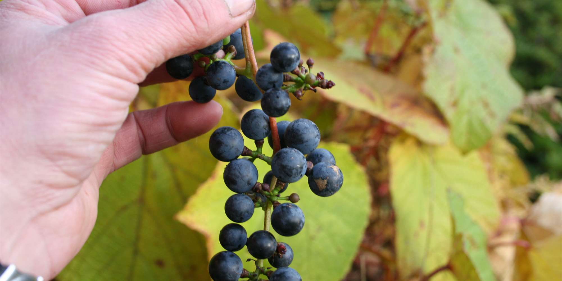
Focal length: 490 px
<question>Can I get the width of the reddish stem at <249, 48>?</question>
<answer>0.1 inches</answer>
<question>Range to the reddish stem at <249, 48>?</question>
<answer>5.5 inches</answer>
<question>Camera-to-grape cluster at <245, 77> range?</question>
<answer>5.7 inches</answer>
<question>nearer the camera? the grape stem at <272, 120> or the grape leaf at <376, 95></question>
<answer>The grape stem</answer>
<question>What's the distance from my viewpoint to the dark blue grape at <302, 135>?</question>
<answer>5.2 inches</answer>
